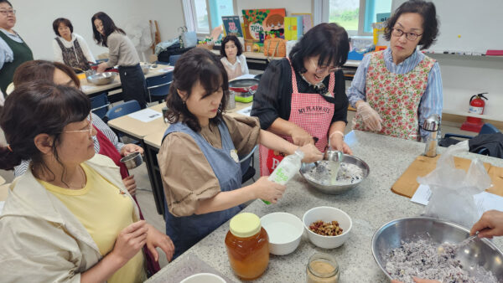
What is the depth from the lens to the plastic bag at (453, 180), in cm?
101.7
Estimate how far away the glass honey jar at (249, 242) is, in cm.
86.9
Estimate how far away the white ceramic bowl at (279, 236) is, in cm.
106.3
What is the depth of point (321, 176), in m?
1.33
